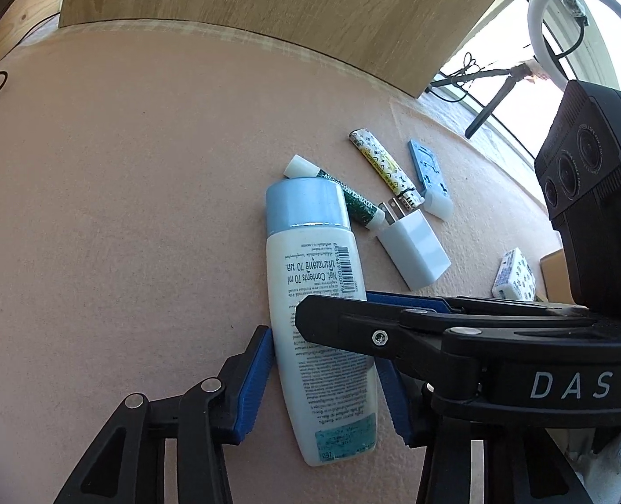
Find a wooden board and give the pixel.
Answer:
(257, 2)

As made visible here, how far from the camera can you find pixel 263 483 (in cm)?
9.3

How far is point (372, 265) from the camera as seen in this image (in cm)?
17.0

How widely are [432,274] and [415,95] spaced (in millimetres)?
313

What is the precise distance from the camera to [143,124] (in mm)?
141

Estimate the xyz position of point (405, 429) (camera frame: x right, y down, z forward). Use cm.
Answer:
(2.6, 5.0, 6.1)

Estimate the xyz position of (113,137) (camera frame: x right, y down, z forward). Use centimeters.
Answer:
(-12.7, -7.4, 12.8)

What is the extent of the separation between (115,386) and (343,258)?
0.122 metres

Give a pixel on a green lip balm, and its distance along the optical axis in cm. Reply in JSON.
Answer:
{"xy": [353, 200], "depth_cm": 16.6}

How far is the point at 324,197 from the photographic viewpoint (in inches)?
5.20

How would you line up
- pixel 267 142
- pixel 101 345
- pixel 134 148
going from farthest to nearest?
pixel 267 142, pixel 134 148, pixel 101 345

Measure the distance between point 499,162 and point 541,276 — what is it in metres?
0.239

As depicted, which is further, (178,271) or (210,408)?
(178,271)

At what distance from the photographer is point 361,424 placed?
10.4 cm

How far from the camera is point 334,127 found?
8.42 inches

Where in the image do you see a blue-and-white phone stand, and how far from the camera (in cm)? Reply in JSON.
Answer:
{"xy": [430, 178], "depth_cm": 23.4}

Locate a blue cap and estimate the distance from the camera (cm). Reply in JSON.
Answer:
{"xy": [307, 207], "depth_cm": 12.8}

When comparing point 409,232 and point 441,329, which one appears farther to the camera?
point 409,232

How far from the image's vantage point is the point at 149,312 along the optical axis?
107 mm

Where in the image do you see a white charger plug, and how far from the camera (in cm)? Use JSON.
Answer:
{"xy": [412, 249], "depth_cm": 16.1}

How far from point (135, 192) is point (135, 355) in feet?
0.280

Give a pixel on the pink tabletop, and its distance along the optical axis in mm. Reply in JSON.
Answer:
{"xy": [125, 205], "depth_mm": 119}

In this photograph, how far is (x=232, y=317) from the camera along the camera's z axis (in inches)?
4.85
